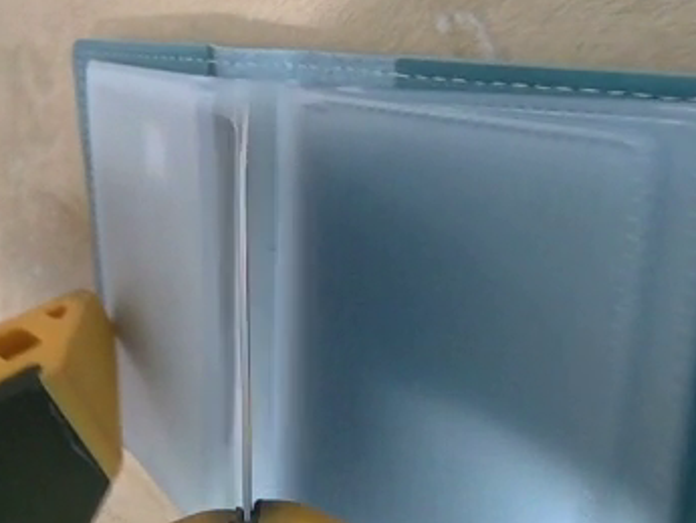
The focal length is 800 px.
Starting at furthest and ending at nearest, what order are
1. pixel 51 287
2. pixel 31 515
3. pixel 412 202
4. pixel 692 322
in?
pixel 51 287 > pixel 31 515 > pixel 412 202 > pixel 692 322

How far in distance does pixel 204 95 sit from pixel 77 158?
0.225 feet

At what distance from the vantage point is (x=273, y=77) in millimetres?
141

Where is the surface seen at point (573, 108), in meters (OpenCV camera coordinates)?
(0.027, -0.019, 0.101)

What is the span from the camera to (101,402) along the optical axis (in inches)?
6.46

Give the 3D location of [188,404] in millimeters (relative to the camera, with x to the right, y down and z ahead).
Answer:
(-36, 32, 176)

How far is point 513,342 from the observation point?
0.11 meters

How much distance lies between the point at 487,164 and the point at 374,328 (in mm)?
37

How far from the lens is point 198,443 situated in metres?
0.17

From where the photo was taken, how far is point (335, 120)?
13.2 cm

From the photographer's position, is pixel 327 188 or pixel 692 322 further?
pixel 327 188

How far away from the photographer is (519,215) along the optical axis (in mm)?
108

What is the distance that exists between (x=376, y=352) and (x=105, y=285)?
0.09m

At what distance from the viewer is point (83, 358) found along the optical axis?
0.16 metres

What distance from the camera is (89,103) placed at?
0.19 meters

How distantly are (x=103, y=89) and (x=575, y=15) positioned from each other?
4.59 inches

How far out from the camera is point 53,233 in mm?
222

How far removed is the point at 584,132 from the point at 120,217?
0.392 feet

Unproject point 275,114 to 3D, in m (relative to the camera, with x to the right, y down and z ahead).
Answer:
(-0.013, -0.026, 0.142)

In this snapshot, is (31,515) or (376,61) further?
(31,515)

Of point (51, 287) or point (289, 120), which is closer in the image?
point (289, 120)

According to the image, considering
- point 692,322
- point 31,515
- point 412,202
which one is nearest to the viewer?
point 692,322
